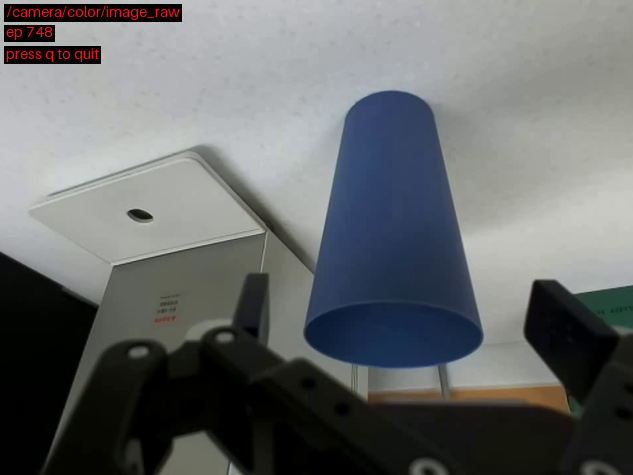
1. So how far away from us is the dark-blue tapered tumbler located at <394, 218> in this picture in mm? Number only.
229
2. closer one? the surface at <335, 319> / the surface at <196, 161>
surface at <335, 319>
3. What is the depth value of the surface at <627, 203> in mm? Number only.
369
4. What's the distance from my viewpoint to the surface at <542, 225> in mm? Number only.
401
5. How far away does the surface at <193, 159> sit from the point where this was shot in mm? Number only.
335
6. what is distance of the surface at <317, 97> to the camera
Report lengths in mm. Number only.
307
